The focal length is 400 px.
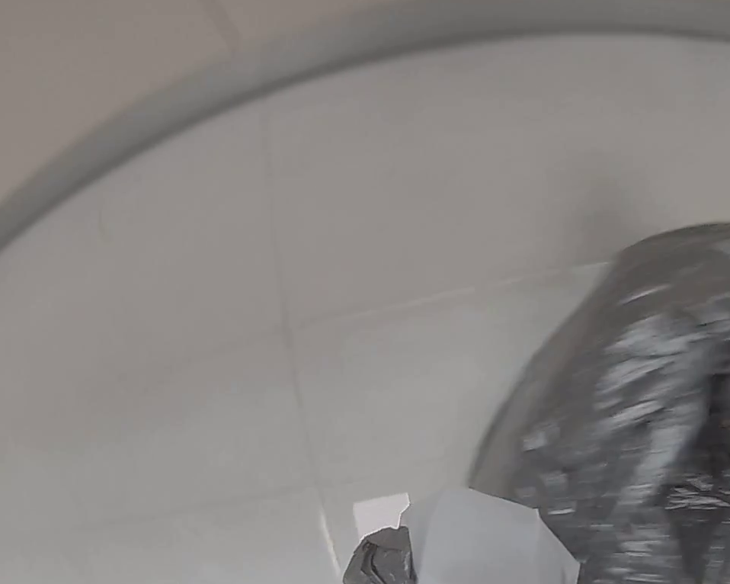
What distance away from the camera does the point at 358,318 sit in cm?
38.6

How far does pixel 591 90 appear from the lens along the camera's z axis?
403 mm

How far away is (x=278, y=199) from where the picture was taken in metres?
0.449

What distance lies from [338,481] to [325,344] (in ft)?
0.435

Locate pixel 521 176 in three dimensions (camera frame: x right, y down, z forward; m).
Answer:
(0.153, -0.124, 0.389)

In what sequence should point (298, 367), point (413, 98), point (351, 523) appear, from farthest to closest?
point (413, 98) > point (298, 367) > point (351, 523)

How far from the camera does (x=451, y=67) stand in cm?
45.0

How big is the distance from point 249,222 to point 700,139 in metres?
0.519

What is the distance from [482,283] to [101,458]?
19.19 inches

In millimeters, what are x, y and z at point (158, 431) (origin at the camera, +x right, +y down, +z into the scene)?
(-239, 142, 410)

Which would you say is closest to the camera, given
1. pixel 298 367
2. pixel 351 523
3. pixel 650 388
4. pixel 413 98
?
pixel 650 388

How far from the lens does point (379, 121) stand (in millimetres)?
447

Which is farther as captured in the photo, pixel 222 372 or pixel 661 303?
pixel 222 372

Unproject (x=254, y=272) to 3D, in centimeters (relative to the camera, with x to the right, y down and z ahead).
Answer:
(-11.7, -2.3, 43.0)

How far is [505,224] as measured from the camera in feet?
1.239

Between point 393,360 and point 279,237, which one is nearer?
point 393,360

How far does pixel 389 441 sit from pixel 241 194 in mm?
321

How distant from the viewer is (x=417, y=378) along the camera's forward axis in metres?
0.355

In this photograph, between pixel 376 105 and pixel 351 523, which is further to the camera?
pixel 376 105

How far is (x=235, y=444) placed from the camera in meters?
0.382

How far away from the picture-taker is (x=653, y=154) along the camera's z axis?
36.4 cm

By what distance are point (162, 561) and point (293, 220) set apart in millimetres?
407

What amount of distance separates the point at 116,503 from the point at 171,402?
154 mm
